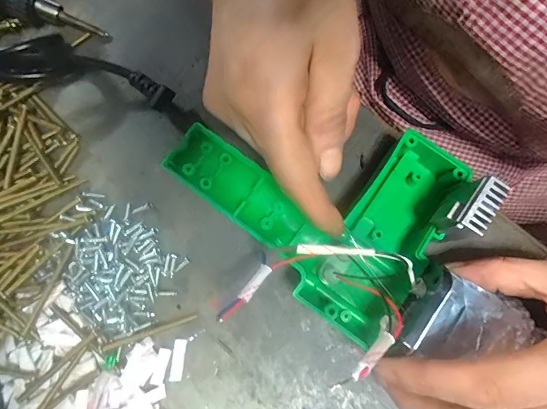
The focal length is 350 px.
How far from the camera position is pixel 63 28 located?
0.831ft

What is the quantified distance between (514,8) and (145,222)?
0.235 meters

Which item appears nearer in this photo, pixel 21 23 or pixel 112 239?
pixel 112 239

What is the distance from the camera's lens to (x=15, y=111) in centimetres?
23.6

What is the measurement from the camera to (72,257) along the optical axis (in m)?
0.213

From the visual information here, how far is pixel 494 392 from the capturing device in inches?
5.29

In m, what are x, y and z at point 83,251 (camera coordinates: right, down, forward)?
(-0.116, 0.029, 0.213)

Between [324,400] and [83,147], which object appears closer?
[324,400]

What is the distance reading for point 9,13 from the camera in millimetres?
239

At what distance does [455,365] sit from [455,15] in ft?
0.597

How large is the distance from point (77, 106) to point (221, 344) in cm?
18.7

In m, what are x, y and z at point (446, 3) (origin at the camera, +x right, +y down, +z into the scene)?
(0.097, -0.113, 0.195)

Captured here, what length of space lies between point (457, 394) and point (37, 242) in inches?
9.35

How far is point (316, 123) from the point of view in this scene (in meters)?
0.150

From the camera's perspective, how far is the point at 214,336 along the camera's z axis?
8.18 inches

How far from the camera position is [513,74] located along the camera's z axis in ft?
0.637

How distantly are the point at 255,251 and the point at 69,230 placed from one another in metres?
0.116

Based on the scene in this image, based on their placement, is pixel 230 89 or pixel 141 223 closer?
pixel 230 89

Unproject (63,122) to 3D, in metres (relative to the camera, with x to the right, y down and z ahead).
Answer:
(-0.143, -0.056, 0.238)

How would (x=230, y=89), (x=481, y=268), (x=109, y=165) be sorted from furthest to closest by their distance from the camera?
1. (x=109, y=165)
2. (x=481, y=268)
3. (x=230, y=89)

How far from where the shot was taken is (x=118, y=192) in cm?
22.9

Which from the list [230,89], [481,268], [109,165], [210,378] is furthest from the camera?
[109,165]

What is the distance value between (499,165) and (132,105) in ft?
1.041
